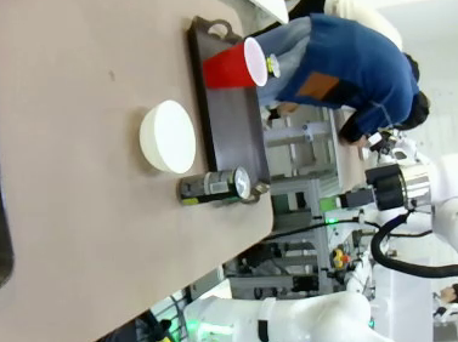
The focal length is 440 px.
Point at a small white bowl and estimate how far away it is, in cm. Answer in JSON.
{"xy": [168, 142], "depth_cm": 65.0}
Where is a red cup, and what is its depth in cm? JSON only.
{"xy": [238, 66], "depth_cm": 85.5}
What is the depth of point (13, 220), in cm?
46.2
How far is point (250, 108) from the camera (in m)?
1.063
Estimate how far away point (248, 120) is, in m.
1.055
